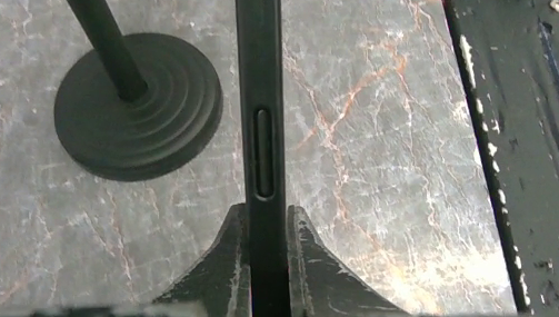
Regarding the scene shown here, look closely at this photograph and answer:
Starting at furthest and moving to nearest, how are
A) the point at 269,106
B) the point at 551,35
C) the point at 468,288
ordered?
1. the point at 551,35
2. the point at 468,288
3. the point at 269,106

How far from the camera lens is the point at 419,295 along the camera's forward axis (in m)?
0.27

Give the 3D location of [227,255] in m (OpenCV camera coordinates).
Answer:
(-0.011, 0.020, 0.102)

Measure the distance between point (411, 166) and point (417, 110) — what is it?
0.141ft

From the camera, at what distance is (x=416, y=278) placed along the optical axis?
27.4 centimetres

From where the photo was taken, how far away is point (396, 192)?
29.9 centimetres

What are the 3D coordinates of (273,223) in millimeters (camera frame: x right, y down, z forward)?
(-1, 12, 92)

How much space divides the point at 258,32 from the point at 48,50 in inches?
13.02

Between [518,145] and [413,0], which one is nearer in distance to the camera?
[518,145]

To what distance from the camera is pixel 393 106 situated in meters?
0.33

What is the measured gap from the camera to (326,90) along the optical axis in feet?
1.10

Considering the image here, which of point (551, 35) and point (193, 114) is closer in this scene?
point (193, 114)

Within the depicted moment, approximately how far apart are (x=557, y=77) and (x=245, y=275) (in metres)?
0.32

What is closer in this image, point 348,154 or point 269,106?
point 269,106

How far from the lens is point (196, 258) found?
28.3 centimetres

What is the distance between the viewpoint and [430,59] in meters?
0.35

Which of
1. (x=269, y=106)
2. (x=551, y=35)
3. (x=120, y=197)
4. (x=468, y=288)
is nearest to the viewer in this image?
(x=269, y=106)

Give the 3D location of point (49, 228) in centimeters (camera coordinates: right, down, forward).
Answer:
(-14.1, 4.3, 29.5)

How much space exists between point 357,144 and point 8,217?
0.23m

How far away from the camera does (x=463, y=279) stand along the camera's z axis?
273 mm

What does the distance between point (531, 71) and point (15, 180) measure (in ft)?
1.18

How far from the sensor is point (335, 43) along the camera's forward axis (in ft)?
1.16
